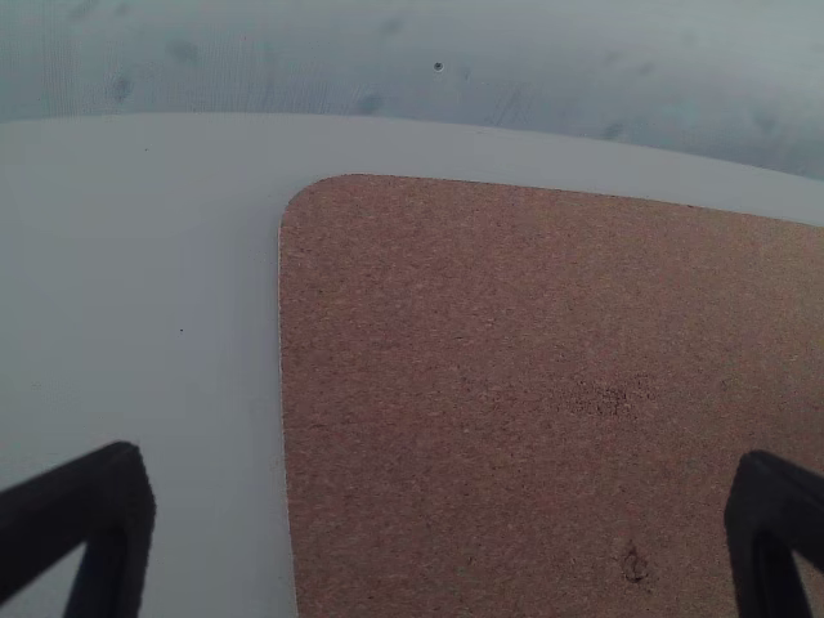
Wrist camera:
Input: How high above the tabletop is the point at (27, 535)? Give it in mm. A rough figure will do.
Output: It's 154 mm up.
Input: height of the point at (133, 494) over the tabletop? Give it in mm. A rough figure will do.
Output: Its height is 130 mm.
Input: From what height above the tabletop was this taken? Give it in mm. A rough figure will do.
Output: The camera is at 224 mm.
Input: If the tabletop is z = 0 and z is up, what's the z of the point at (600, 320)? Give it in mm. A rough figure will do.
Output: Its height is 0 mm.
